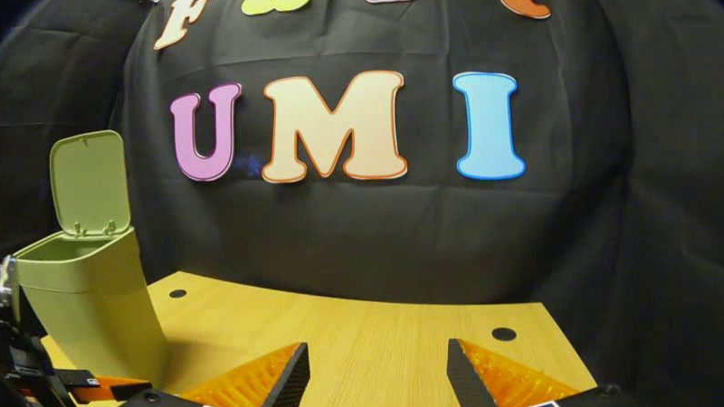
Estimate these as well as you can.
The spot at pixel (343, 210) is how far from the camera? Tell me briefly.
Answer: The camera is 64.9cm from the spot at pixel (343, 210).
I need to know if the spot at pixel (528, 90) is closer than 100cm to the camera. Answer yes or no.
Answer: yes
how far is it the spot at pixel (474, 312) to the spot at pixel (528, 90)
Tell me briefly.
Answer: The distance is about 57.8cm.
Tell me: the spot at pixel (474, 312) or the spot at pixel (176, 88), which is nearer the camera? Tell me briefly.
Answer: The spot at pixel (474, 312) is closer.
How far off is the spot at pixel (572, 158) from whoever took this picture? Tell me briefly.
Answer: Depth: 53.5cm.
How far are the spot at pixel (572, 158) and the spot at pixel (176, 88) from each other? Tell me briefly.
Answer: Around 109.5cm.
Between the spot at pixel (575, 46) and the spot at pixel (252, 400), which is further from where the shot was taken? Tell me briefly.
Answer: The spot at pixel (575, 46) is further away.
